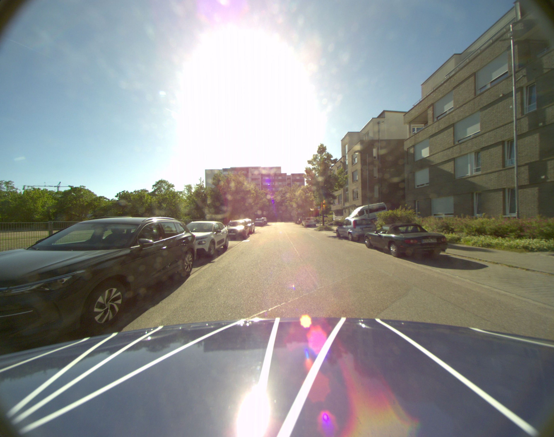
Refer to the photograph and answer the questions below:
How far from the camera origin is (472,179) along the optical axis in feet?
47.9

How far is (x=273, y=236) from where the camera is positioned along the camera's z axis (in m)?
17.7

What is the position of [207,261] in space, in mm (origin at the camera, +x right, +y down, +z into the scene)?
(-2914, 1672, 8012)

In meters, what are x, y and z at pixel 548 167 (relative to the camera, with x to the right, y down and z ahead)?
(14.60, -2.85, 10.49)

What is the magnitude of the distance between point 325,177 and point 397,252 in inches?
587

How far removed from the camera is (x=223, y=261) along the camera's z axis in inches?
311

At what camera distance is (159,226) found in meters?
4.74

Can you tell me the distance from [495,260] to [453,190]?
1273 centimetres

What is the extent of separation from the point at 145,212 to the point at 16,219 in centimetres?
3367

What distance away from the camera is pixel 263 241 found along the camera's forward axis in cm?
1396

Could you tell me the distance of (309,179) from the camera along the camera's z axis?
21732 mm

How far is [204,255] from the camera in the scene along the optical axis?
24.7 feet

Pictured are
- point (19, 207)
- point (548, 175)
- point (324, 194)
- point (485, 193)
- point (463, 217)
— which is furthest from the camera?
point (19, 207)

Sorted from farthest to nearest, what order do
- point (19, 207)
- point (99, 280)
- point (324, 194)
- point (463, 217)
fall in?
point (19, 207)
point (324, 194)
point (463, 217)
point (99, 280)

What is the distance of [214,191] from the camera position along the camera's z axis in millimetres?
29498

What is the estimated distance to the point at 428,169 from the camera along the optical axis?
1898 cm

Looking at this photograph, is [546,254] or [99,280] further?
[546,254]

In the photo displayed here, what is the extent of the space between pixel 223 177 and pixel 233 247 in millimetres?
20428

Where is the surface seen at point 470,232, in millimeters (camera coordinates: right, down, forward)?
(9915, 609, 10009)

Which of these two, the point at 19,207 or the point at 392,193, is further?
the point at 19,207

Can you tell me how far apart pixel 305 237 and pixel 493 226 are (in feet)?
34.6

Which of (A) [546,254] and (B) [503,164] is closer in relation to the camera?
(A) [546,254]

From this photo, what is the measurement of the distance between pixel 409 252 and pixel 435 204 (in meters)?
15.8
